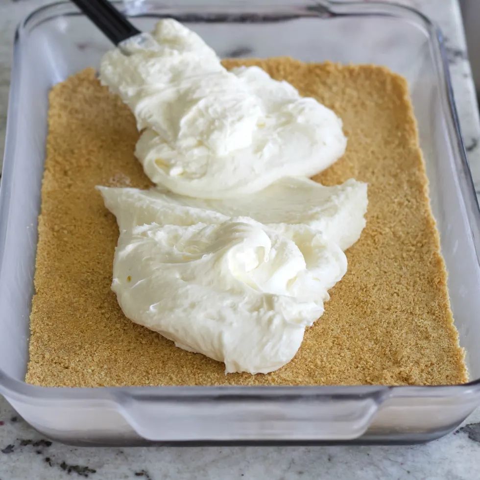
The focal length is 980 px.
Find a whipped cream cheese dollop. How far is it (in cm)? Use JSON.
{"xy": [258, 206], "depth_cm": 49.7}
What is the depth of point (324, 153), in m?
0.51
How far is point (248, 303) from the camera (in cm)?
43.3
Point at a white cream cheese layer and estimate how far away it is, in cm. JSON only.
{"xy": [227, 205], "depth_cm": 49.8}
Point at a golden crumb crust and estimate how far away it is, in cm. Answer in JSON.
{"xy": [359, 308], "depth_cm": 46.5}
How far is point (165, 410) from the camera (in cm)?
40.8
